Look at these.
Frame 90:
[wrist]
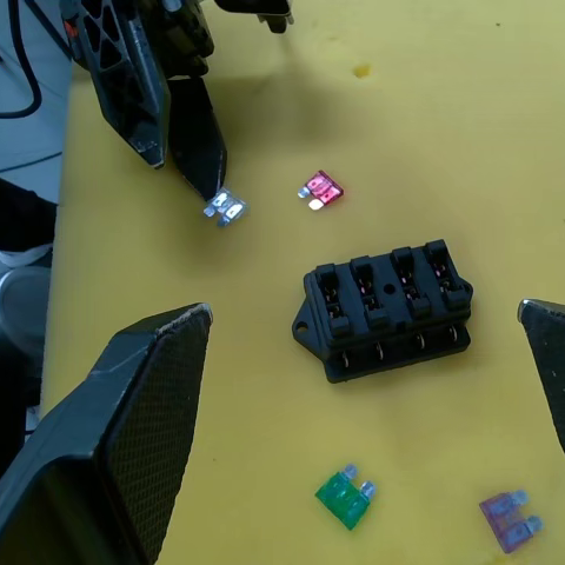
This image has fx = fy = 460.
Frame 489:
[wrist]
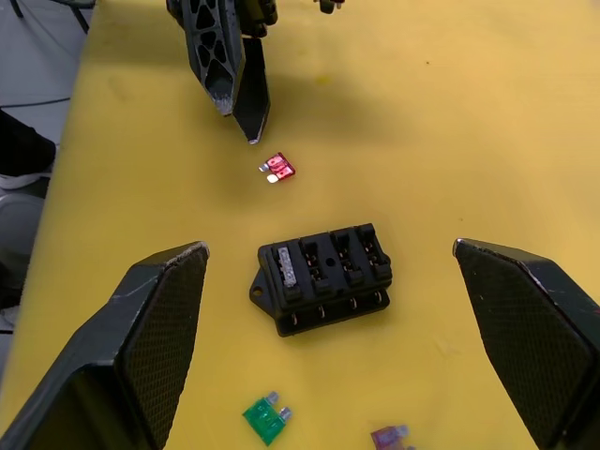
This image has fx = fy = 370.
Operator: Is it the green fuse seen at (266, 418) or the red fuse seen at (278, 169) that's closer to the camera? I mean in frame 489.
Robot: the green fuse
